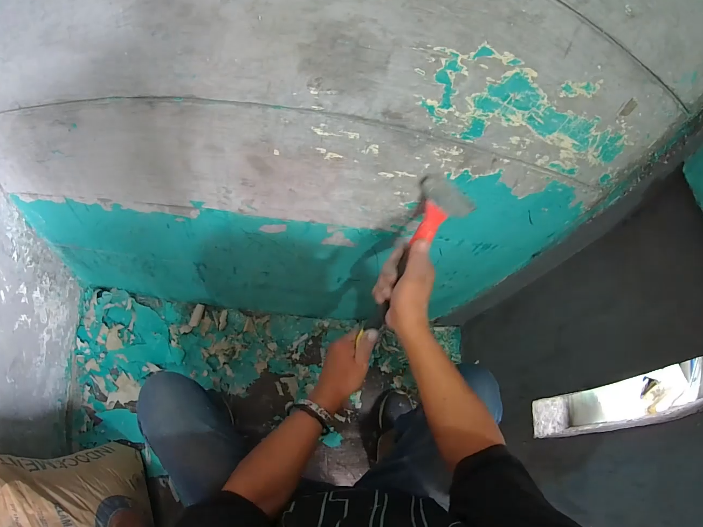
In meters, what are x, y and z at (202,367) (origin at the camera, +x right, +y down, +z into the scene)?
(-0.400, 0.279, 0.793)

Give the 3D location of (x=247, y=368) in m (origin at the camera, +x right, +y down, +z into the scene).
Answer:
(-0.280, 0.281, 0.830)

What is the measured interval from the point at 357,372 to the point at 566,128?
42.7 centimetres

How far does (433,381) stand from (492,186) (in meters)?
0.272

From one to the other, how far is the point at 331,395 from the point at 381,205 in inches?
10.93

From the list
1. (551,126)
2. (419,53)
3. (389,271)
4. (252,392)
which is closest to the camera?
(419,53)

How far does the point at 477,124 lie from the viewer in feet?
1.022

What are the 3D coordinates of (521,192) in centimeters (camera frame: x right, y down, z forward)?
(23.5, -9.8, 41.1)

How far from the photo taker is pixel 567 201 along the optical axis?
0.427 meters

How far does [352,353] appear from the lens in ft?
1.563

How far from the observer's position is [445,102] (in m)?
0.288

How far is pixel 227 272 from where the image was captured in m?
0.662

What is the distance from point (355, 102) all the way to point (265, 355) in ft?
2.395

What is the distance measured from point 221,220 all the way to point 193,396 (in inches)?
10.35

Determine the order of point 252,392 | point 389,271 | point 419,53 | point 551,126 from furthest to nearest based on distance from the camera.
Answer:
point 252,392
point 389,271
point 551,126
point 419,53

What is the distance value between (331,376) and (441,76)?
40.9 cm

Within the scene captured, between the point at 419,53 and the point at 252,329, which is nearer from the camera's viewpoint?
the point at 419,53

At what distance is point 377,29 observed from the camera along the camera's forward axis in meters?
0.221

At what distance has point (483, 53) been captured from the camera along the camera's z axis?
0.232 m

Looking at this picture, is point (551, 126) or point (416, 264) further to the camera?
point (416, 264)

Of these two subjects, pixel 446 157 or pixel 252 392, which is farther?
pixel 252 392

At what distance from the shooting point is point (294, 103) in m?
0.294

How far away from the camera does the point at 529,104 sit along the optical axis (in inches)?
10.89
